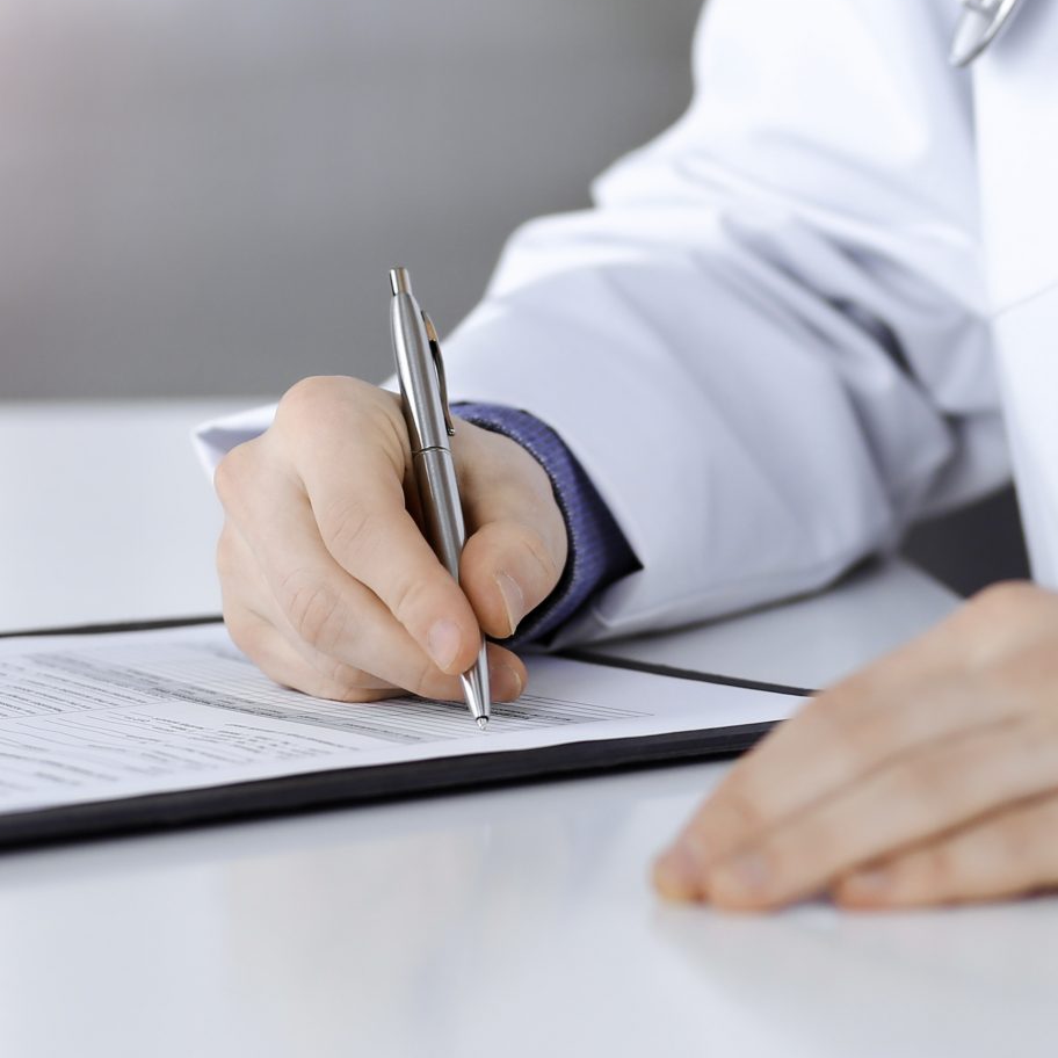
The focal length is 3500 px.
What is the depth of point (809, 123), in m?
1.25
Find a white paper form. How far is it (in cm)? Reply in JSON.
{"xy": [74, 720], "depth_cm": 88.1}
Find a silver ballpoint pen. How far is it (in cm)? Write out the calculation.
Location: (436, 459)
Edge pixels: (401, 269), (484, 726)
Apparent span = sqrt((484 - 401)^2 + (726 - 269)^2) = 464 px
Real span ≈ 12.5 cm
Distance = focal length * real span / apparent span = 3500 * 12.5 / 464 = 94.3 cm
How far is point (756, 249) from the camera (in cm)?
123.0
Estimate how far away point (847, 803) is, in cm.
75.1
